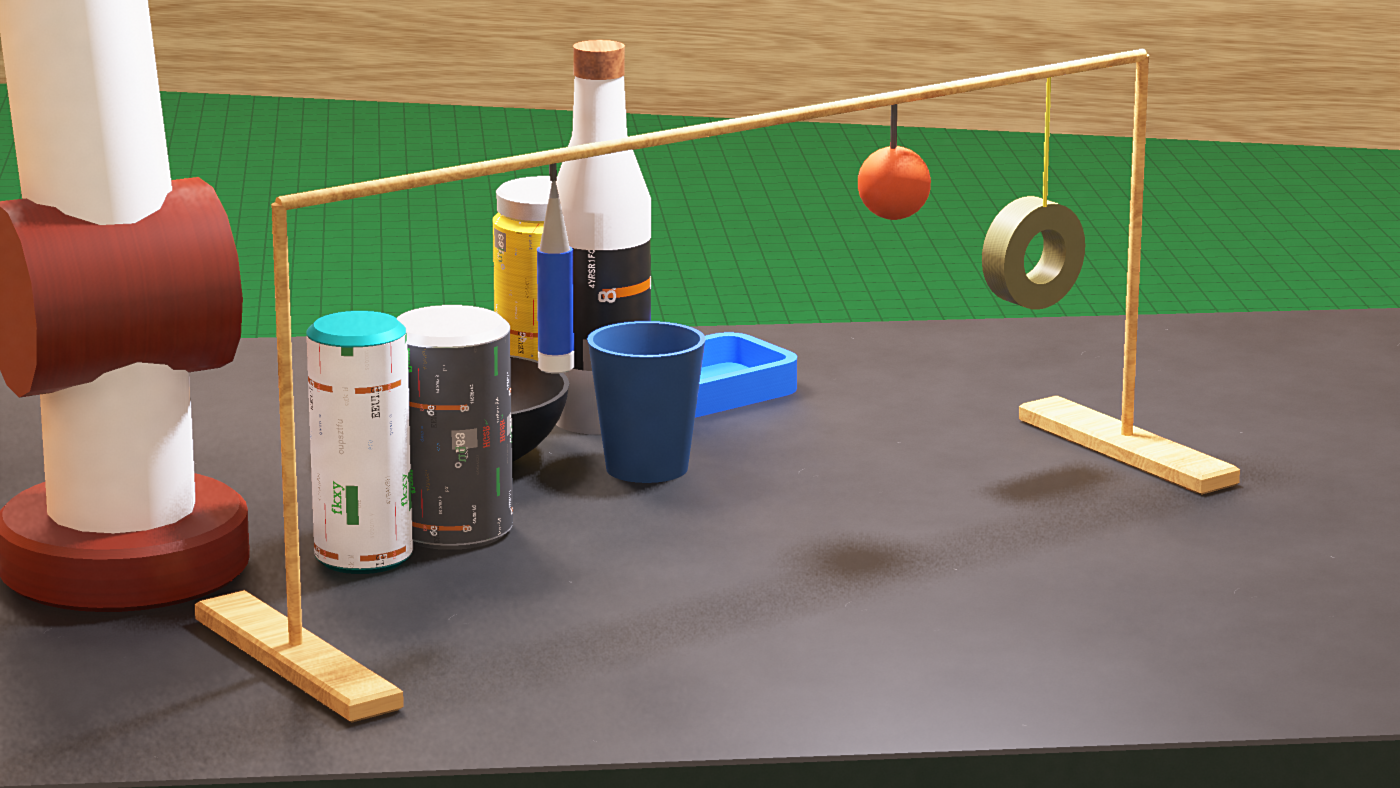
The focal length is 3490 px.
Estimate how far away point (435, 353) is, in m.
1.868
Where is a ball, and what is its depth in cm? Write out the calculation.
Pixel: (894, 183)
Edge pixels: (858, 183), (930, 183)
Span in pixels = 930 - 858 = 72 px
Physical span ≈ 3.9 cm
Distance from the camera = focal length × physical span / span in pixels = 3490 × 3.9 / 72 = 189.0 cm
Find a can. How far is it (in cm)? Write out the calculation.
Pixel: (359, 441)
Edge pixels: (355, 311), (364, 573)
Span in pixels = √((364 - 355)² + (573 - 311)²) = 262 px
Physical span ≈ 14.0 cm
Distance from the camera = focal length × physical span / span in pixels = 3490 × 14.0 / 262 = 186.5 cm
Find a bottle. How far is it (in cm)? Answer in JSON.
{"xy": [602, 223], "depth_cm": 204.8}
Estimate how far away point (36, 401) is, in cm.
214.7
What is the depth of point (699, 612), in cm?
182.1
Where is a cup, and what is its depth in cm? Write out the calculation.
Pixel: (646, 397)
Edge pixels: (647, 321), (647, 482)
Span in pixels = 482 - 321 = 161 px
Physical span ≈ 9.8 cm
Distance from the camera = focal length × physical span / span in pixels = 3490 × 9.8 / 161 = 212.4 cm
